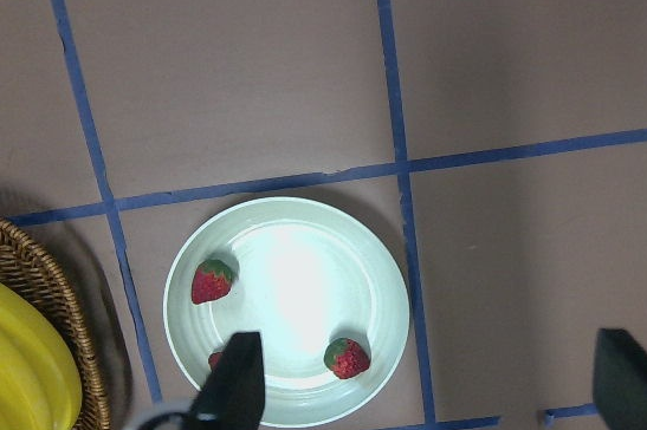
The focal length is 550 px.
Prompt: In the photo, does the plate at 316,281 appear to the left of the hand?
[A] Yes
[B] No
Response: A

Prompt: Does the strawberry at 345,356 sit on the left-hand side of the gripper in this picture?
[A] No
[B] Yes
Response: B

Prompt: Please tell me the depth of the strawberry at 345,356 as seen from the camera.
[A] 17.6 in
[B] 8.1 in
Response: A

Prompt: Advance the TCP 6 in along its approach direction: would it remain short of the plate at 316,281?
[A] Yes
[B] No
Response: A

